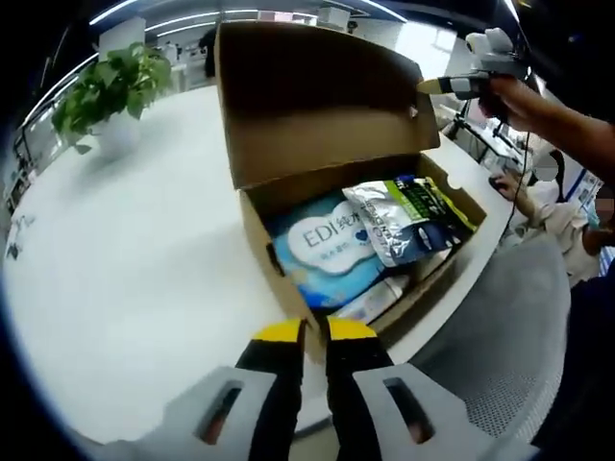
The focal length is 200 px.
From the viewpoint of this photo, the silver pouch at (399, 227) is 0.208 meters away.
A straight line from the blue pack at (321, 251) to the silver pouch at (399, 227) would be 0.089 meters long.
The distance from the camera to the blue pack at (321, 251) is 0.209 meters.
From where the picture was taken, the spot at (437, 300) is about 0.229 meters away.
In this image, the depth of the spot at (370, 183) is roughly 0.249 meters.
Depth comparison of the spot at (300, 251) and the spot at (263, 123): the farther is the spot at (300, 251).
